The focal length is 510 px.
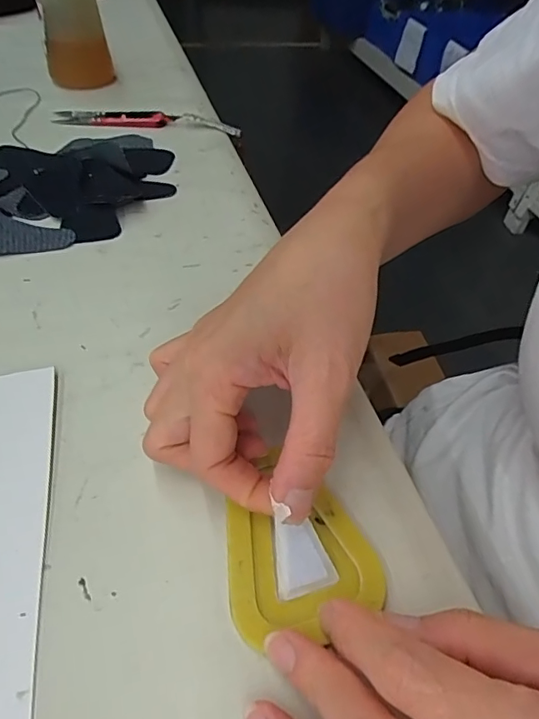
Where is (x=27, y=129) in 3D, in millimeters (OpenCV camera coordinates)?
(-220, -209, 461)

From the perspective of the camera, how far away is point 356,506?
0.231m

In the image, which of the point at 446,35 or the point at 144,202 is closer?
the point at 144,202

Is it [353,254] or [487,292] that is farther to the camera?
[487,292]

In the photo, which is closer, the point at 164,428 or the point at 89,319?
the point at 164,428

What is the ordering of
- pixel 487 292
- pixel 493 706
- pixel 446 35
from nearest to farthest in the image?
pixel 493 706 < pixel 487 292 < pixel 446 35

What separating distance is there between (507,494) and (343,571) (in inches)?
4.96

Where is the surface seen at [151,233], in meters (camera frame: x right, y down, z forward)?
(-0.084, -0.090, 0.362)

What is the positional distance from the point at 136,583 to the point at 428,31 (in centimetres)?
274.1

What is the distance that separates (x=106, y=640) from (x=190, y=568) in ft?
0.127

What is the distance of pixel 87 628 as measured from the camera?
196mm

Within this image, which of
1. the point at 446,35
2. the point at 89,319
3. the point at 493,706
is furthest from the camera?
the point at 446,35

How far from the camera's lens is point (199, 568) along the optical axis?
0.213 meters

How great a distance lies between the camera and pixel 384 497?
0.783 feet

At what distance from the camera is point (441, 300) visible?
2.024 ft

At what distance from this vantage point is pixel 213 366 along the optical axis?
0.652 ft

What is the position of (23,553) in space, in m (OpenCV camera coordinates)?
(-0.102, 0.080, 0.215)

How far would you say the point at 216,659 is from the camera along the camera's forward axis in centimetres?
19.1

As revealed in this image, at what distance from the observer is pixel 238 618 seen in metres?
0.197

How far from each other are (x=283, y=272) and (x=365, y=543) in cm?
11.9

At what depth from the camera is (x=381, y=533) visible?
8.87 inches

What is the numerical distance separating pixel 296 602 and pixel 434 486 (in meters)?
0.154

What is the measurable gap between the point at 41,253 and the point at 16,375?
0.111m
